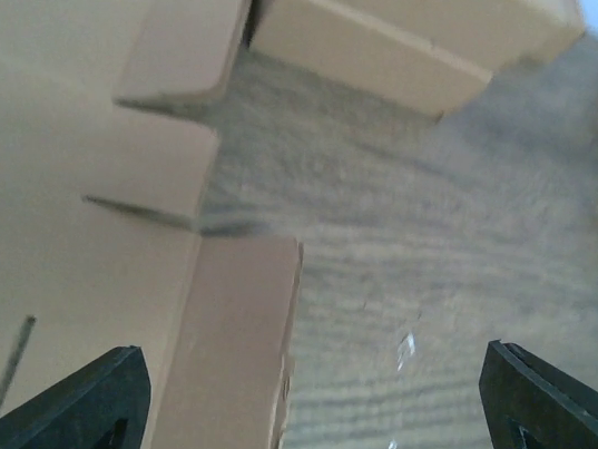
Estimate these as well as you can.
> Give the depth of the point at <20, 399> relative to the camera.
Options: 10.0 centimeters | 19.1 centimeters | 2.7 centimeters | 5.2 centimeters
19.1 centimeters
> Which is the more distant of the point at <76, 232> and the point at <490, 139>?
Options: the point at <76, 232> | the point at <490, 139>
the point at <490, 139>
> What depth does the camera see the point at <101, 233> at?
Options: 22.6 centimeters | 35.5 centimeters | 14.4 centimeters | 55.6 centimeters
22.6 centimeters
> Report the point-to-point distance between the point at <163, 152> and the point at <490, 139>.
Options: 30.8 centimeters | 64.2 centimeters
30.8 centimeters
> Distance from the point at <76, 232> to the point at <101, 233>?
1.2 centimeters.
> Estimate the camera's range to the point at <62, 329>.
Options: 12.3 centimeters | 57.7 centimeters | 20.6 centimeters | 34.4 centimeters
20.6 centimeters
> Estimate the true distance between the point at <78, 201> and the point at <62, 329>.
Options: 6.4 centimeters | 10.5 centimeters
6.4 centimeters
